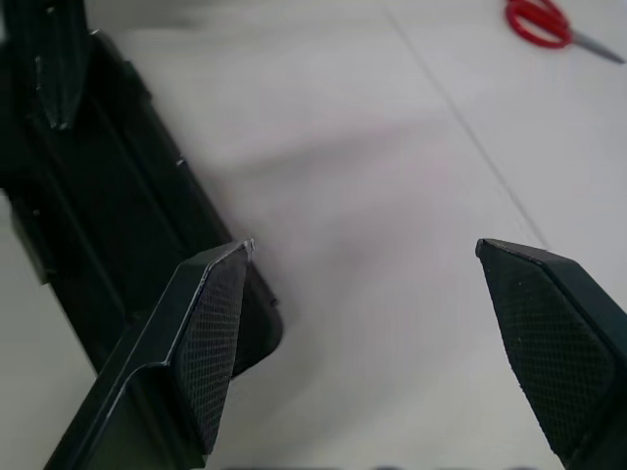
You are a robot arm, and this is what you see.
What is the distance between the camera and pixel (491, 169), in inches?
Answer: Approx. 12.1 inches
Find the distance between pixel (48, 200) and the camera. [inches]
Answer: Approx. 6.9 inches
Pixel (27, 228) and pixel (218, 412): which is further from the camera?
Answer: Pixel (27, 228)
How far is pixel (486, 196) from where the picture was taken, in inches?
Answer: Approx. 11.5 inches
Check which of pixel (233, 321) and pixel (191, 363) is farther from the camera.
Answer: Pixel (233, 321)
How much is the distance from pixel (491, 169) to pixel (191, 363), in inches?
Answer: Approx. 12.0 inches
